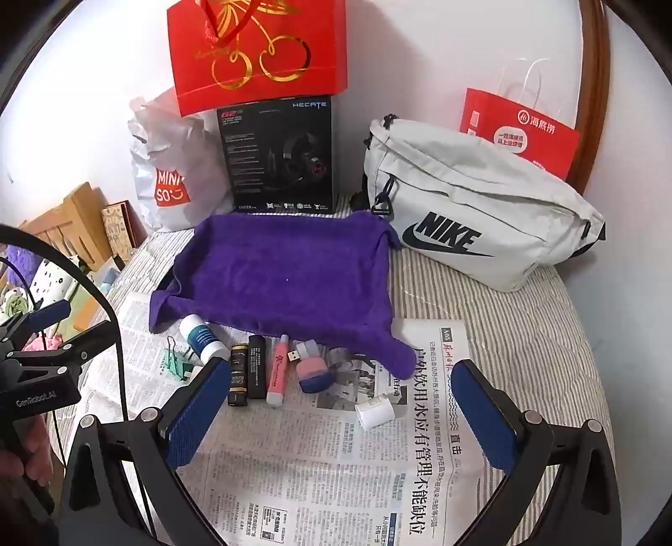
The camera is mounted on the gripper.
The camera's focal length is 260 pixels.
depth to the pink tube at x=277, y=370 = 26.9 centimetres
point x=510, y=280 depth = 33.1 centimetres
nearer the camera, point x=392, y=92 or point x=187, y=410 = Point x=187, y=410
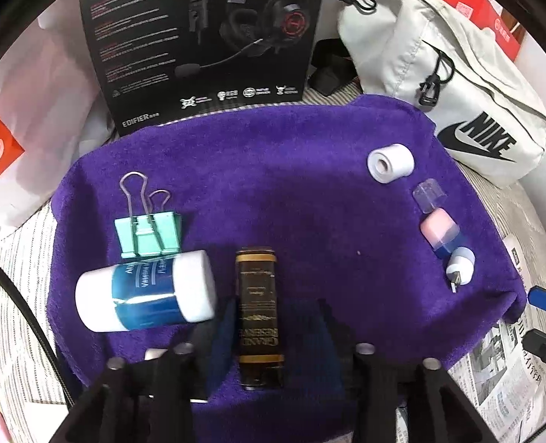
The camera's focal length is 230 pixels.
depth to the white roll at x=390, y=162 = 16.0 centimetres
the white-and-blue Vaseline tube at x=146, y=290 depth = 8.9 centimetres
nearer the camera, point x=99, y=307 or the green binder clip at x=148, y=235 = Point x=99, y=307
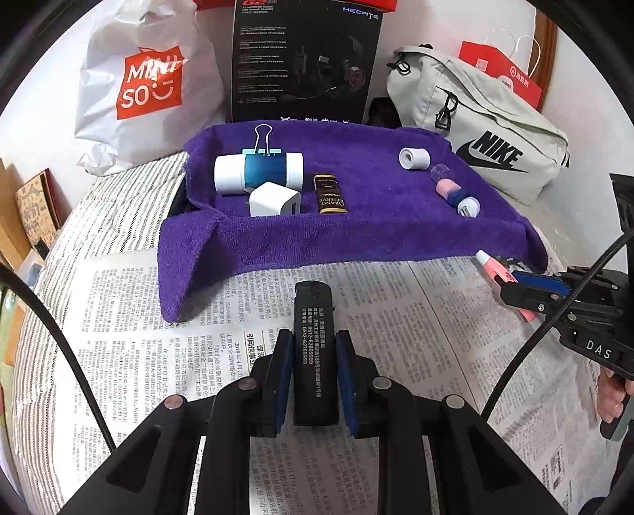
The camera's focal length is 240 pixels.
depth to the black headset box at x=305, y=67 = 25.1 centimetres
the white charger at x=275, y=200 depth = 15.9 centimetres
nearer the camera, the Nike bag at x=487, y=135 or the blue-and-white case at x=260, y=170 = The blue-and-white case
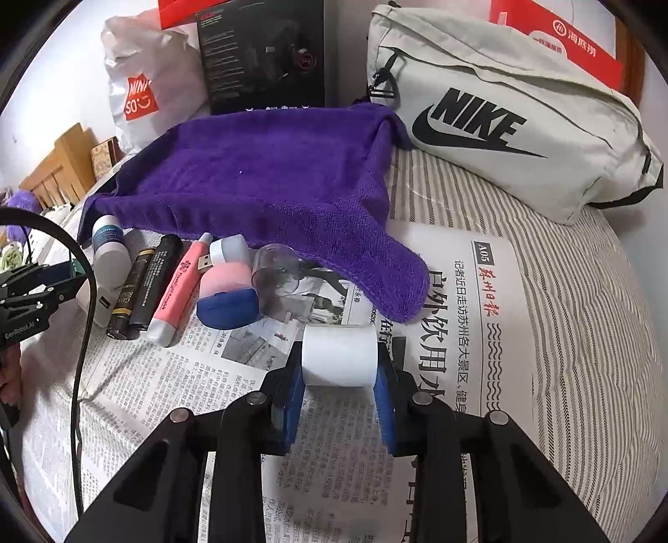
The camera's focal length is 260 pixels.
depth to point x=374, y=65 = 21.7 centimetres
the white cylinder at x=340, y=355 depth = 10.1 centimetres
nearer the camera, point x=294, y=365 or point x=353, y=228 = Point x=294, y=365
